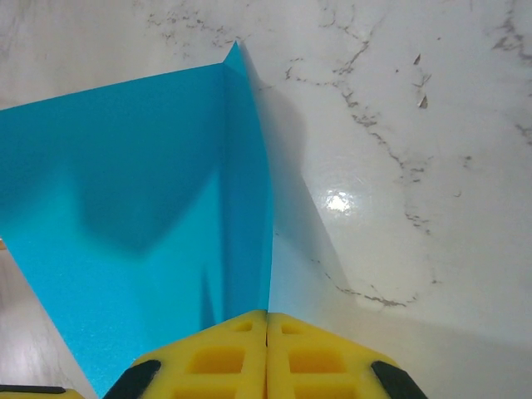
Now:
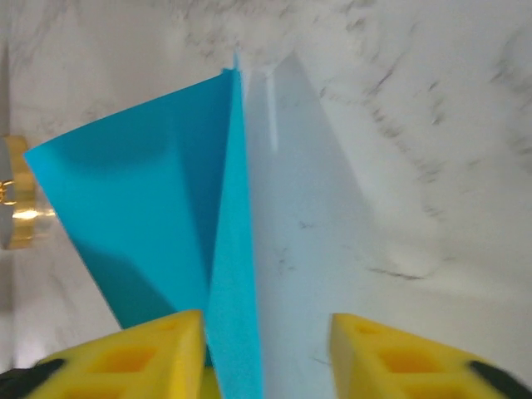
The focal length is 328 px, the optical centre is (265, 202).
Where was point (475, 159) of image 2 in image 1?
[471, 153]
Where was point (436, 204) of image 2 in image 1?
[421, 210]
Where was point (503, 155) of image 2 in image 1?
[507, 148]
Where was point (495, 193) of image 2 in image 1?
[496, 197]
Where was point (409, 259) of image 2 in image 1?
[388, 280]
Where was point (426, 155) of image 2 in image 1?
[409, 148]
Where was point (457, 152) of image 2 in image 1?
[448, 144]
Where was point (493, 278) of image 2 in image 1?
[493, 309]
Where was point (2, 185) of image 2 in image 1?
out of view
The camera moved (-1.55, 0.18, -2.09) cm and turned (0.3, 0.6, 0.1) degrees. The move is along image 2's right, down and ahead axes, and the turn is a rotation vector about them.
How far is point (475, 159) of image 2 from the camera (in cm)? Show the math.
In image 1: (471, 153)
Lens distortion: small
Without the rotation = (471, 153) rotated by (-0.3, -0.6, -0.1) degrees = (466, 155)
Parallax in x = 466 − 475 = -9 px, too small to triangulate
Depth by eye ≈ 9.1 cm
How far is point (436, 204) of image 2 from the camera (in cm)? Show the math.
In image 1: (421, 210)
Lens distortion: small
Without the rotation = (421, 210) rotated by (-0.3, -0.6, -0.1) degrees = (417, 211)
Parallax in x = 417 − 436 = -19 px
Pixels from centre = 417 − 265 = 152 px
Depth = (focal length × move right − pixels from centre × move ahead) ÷ parallax = (328 × (-1.55) − 152 × (-2.09)) ÷ (-19) = (-508.4 − (-317.68)) ÷ (-19) = -190.72 ÷ (-19) = 10.0 cm
